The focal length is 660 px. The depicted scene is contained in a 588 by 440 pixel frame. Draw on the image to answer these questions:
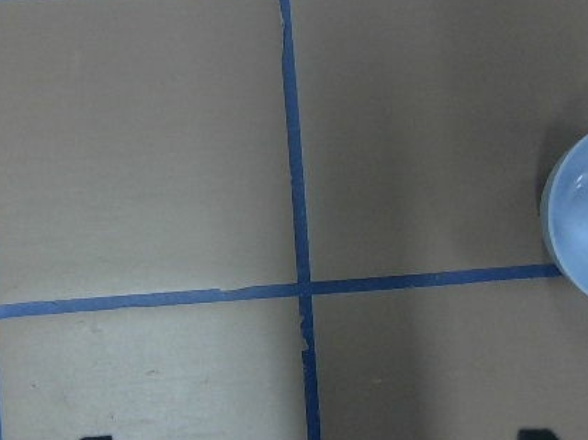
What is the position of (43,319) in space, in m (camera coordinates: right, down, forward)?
(-0.188, 0.074, 0.484)

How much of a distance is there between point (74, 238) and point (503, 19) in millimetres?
361

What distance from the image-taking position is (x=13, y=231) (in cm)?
48.1

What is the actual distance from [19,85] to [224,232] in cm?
18.8

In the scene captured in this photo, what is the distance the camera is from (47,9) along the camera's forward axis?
1.570ft

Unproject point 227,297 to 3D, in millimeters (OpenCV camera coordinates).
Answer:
(-50, 58, 492)

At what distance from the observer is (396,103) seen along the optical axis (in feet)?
1.630

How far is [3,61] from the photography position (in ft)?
1.567

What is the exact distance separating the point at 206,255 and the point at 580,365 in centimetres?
29.6

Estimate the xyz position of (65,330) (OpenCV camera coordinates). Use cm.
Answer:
(-17.1, 8.3, 48.5)

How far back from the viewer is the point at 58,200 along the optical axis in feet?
1.584

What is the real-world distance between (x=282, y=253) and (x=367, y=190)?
0.262 ft

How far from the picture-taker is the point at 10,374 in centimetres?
48.4

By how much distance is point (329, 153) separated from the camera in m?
0.495

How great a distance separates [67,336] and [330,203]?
221 mm

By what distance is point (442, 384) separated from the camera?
504 millimetres

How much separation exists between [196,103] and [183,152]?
3.7 cm

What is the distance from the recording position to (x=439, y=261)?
1.647 feet
